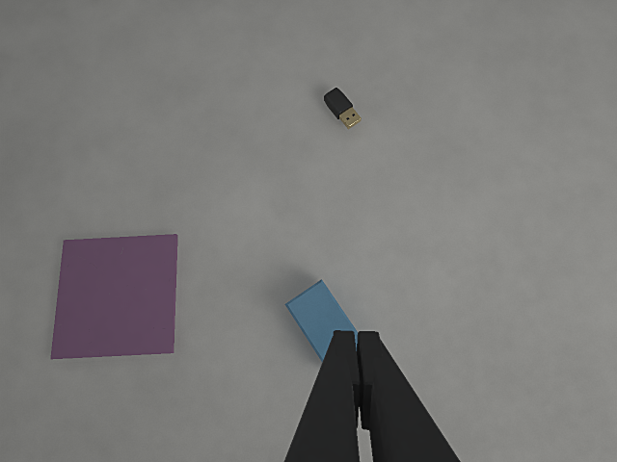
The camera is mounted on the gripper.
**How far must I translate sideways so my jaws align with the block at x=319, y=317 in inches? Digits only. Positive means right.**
-0.5

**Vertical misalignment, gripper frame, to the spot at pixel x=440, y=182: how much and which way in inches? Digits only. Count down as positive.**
-0.7

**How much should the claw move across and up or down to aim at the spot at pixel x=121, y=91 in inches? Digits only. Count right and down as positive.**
-6.9, -3.2

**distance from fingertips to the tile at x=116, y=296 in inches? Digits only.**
7.9

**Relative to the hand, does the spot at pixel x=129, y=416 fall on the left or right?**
left

